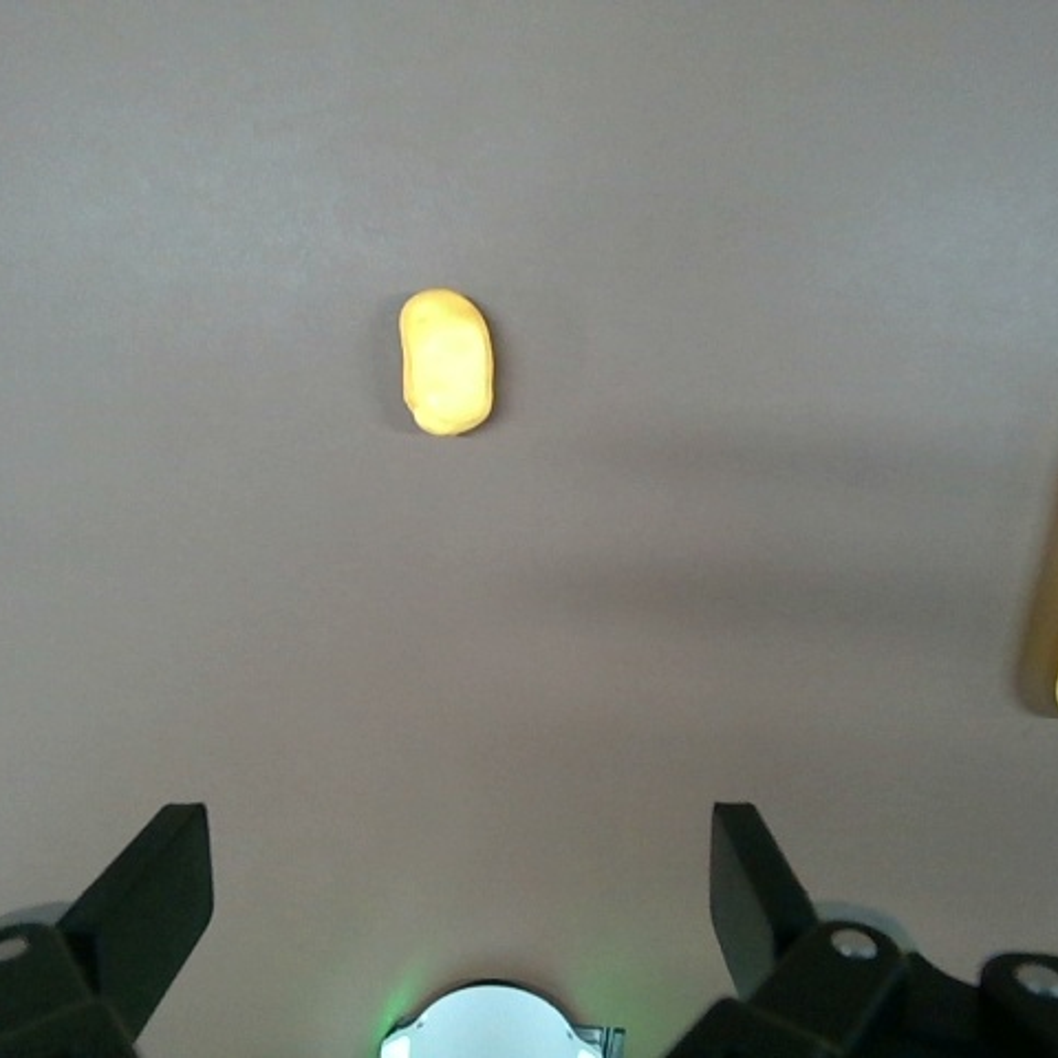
Compute the real length of the potato.
approximately 0.090 m

Guess how far the potato is from the lens.
approximately 0.526 m

To pick up the potato, how wide is it across?
approximately 0.058 m

